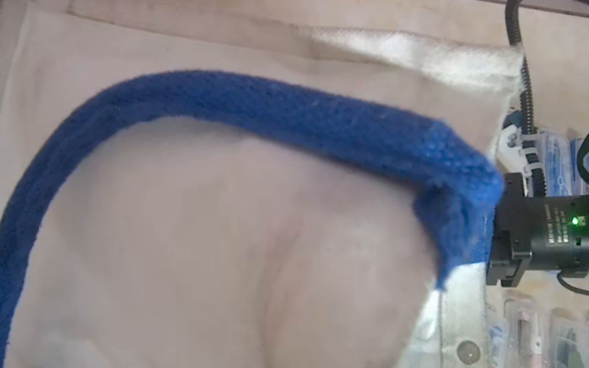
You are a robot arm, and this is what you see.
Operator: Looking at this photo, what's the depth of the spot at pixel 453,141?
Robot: Its depth is about 9.3 cm.
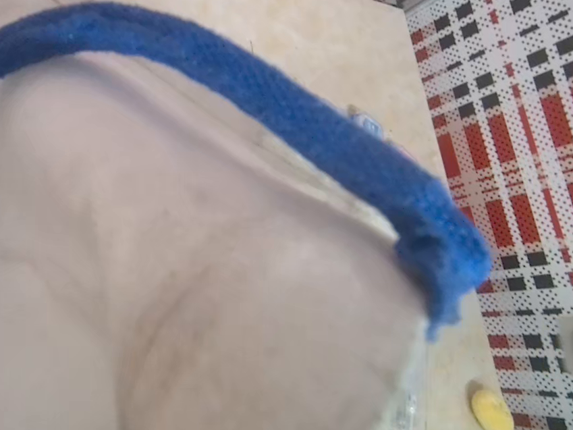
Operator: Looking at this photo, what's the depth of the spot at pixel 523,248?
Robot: Its depth is about 80.5 cm.
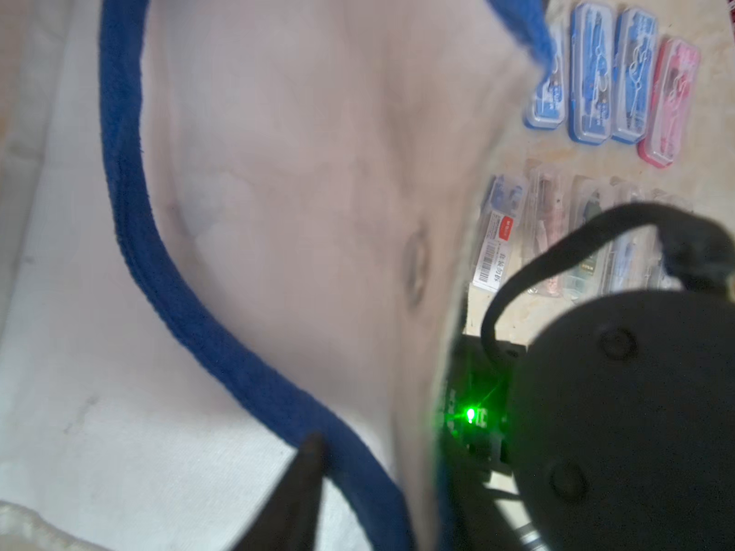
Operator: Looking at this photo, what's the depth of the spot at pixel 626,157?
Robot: Its depth is about 38.6 cm.
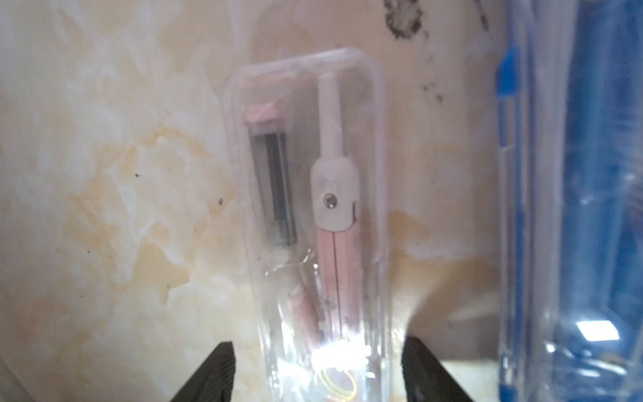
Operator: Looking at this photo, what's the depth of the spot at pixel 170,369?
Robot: Its depth is about 14.2 cm.
